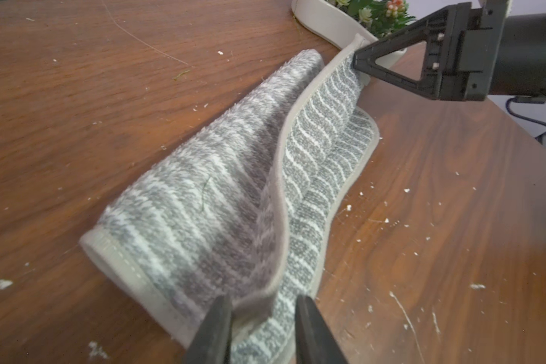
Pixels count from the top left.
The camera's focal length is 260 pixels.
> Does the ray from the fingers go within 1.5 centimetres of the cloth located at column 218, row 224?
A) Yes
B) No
B) No
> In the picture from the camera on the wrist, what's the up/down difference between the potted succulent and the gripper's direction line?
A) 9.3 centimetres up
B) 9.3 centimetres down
A) 9.3 centimetres up
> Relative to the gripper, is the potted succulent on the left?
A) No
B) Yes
A) No
